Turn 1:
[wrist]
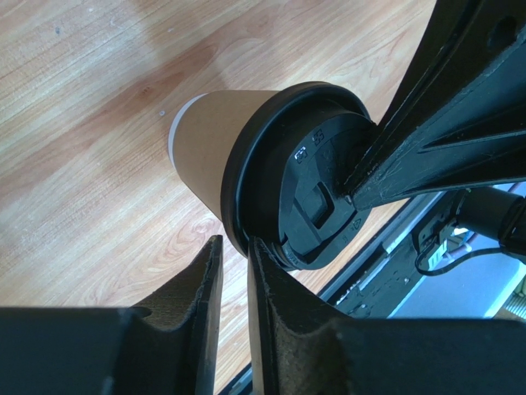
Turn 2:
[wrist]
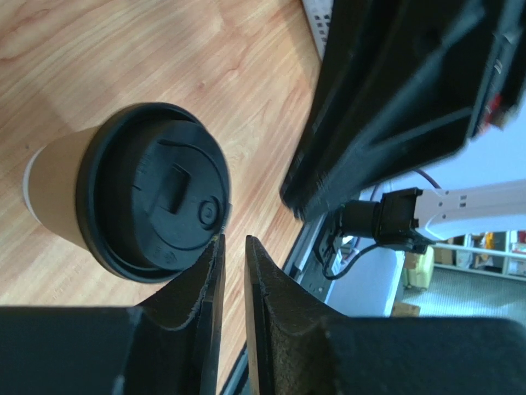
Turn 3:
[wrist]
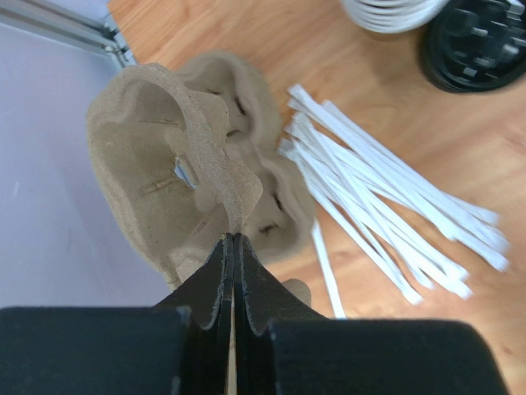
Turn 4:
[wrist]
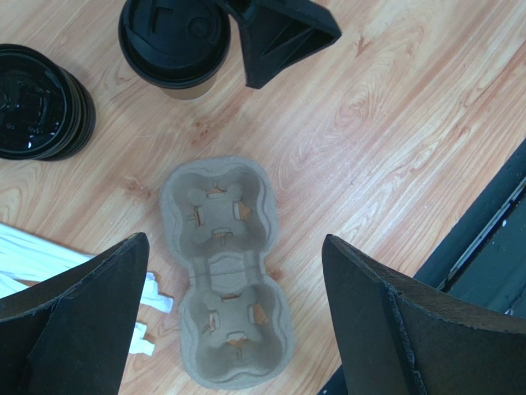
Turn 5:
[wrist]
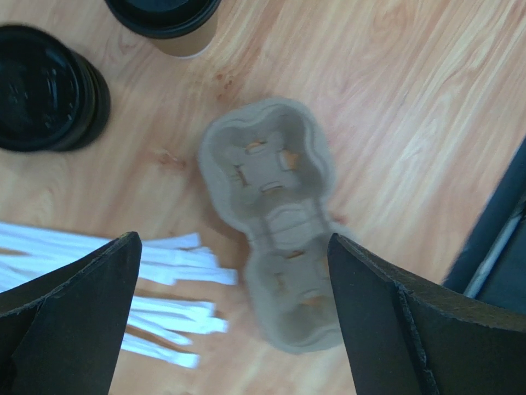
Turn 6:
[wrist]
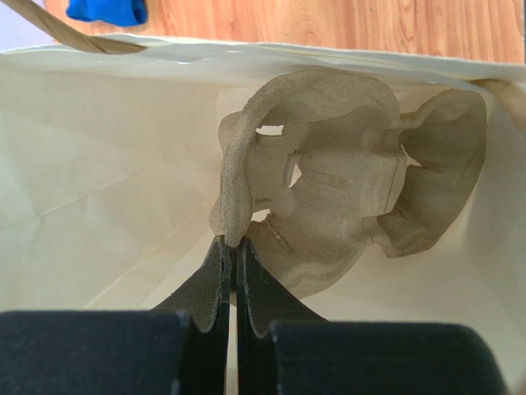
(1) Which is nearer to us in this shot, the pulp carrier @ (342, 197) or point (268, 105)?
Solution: Point (268, 105).
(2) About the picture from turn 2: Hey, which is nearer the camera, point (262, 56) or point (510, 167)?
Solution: Point (262, 56).
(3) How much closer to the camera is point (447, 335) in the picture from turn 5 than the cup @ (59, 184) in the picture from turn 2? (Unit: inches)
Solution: 3.6 inches.
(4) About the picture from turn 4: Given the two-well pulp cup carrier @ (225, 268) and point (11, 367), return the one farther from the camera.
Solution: The two-well pulp cup carrier @ (225, 268).
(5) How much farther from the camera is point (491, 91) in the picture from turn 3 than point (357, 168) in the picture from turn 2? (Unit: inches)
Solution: 6.1 inches.
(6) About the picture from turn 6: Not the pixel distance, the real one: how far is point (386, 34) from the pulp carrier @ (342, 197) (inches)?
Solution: ~8.6 inches.
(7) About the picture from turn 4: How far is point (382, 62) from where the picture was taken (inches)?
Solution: ~15.6 inches.
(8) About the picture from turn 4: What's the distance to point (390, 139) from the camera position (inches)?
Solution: ~15.5 inches.
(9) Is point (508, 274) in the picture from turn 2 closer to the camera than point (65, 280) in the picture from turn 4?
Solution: Nope.
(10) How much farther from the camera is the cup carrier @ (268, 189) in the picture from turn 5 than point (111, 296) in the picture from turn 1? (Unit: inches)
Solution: 4.5 inches.
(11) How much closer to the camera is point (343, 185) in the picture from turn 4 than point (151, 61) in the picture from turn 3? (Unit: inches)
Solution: 3.3 inches.
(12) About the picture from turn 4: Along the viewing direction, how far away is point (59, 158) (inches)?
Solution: ~12.7 inches.
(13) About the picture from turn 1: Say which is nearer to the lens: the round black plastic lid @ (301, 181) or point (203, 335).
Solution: Point (203, 335).
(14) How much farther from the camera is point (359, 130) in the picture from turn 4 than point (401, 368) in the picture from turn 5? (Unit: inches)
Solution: 11.9 inches.
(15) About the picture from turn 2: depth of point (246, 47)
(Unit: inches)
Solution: ~14.9 inches.
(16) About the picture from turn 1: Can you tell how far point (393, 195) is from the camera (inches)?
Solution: ~6.1 inches.
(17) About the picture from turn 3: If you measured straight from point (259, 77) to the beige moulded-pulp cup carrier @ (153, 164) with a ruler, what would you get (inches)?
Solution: ~7.9 inches.
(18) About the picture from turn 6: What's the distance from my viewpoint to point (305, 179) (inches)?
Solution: ~6.8 inches.
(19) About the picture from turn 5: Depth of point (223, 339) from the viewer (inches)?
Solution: ~13.5 inches.
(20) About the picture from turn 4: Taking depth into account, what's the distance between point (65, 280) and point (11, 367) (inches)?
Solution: ~1.4 inches.
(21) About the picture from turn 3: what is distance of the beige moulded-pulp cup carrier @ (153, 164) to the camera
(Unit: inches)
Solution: ~7.3 inches.
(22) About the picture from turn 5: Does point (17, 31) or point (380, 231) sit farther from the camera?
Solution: Point (380, 231).
